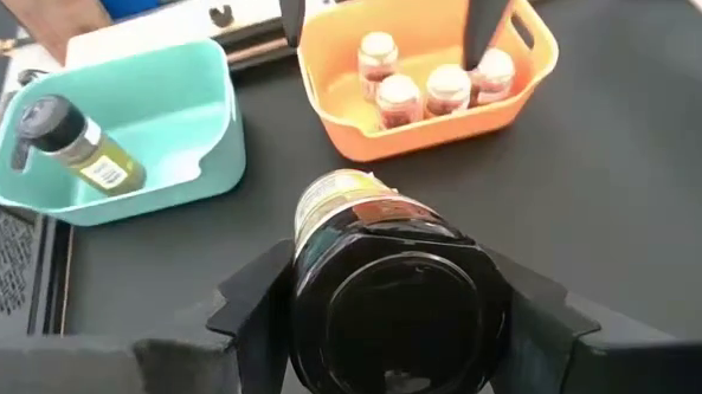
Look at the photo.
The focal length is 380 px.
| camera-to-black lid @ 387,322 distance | 7.4 centimeters |
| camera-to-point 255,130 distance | 40.5 centimeters |
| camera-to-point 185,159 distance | 39.5 centimeters |
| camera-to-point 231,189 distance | 37.2 centimeters |
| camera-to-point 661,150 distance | 33.9 centimeters |
